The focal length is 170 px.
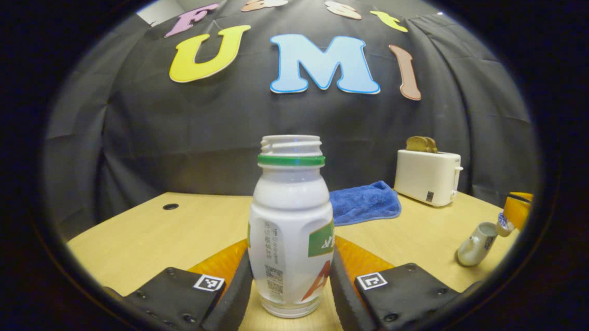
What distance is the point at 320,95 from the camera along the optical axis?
0.46 meters

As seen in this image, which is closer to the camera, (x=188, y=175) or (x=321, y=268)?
(x=321, y=268)

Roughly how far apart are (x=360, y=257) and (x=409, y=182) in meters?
0.47

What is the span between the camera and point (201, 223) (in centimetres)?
33.1

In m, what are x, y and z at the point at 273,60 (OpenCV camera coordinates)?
(-0.066, -0.400, 0.440)

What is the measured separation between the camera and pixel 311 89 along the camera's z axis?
1.497 feet

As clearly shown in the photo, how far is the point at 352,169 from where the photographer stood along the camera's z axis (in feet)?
1.68

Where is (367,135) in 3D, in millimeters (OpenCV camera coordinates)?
(238, -109, 490)

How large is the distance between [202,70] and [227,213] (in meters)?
0.57

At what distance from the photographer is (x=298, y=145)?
3.35 inches

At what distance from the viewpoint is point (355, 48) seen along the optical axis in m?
0.41

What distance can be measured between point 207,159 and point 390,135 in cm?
64.2

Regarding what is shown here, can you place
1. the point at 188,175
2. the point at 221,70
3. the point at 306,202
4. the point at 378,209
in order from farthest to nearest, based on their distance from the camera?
the point at 188,175 > the point at 221,70 > the point at 378,209 > the point at 306,202

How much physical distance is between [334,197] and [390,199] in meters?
0.16

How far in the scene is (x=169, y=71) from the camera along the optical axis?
423mm

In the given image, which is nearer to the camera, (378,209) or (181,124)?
(378,209)

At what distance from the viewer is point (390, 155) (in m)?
0.51

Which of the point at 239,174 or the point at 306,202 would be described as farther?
the point at 239,174

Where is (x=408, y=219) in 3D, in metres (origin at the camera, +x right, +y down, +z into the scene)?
(0.277, 0.147, 0.304)

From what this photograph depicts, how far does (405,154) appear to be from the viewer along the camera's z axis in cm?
44.4

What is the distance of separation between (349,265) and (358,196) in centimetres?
32.7

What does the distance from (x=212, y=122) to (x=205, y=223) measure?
36.4cm

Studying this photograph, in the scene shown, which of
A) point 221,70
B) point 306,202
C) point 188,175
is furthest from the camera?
point 188,175
